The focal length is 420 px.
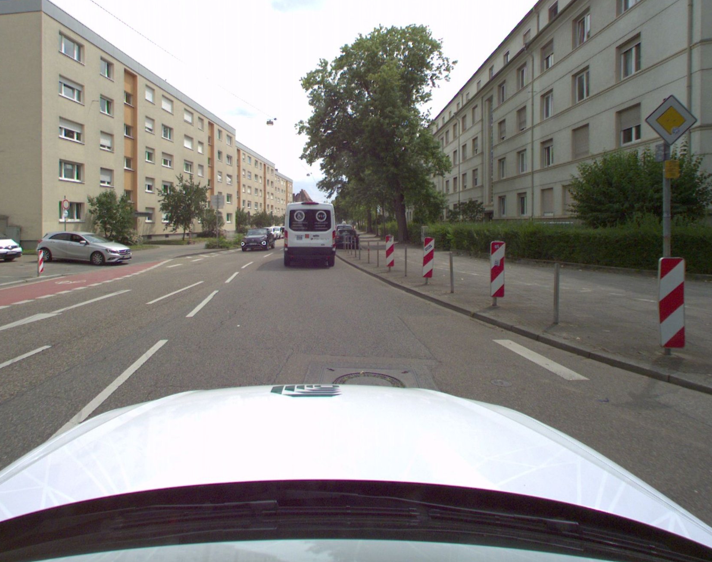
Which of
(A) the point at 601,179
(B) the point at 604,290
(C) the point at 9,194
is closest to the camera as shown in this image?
(B) the point at 604,290

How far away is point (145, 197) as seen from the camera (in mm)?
34866

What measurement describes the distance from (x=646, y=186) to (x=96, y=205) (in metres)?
30.1

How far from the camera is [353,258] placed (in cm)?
1917

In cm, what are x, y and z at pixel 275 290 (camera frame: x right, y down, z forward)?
(-199, 23, 1005)

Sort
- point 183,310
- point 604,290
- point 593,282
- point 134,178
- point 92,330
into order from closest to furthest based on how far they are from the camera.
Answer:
point 92,330, point 183,310, point 604,290, point 593,282, point 134,178

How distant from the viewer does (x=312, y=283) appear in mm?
11354

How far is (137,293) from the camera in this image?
9.57m

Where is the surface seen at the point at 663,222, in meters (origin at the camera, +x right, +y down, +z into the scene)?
(7.95, -1.58, 12.09)

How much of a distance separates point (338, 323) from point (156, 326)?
113 inches

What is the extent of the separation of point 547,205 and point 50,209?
31615mm

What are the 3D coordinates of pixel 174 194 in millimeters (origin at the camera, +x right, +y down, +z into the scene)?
(-16166, -7447, 34676)

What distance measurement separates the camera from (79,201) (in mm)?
26383

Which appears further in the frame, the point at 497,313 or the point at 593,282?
the point at 593,282

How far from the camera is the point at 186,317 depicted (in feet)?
22.7

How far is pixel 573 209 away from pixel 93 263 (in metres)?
19.0

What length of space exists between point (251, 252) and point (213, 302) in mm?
17094

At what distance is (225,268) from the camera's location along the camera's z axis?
51.4 feet

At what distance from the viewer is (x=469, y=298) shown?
28.9 feet

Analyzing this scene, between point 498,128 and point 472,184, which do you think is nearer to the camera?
point 498,128

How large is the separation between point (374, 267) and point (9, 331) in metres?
10.7

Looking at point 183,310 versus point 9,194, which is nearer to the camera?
point 183,310

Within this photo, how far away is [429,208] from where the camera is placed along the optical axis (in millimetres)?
31872
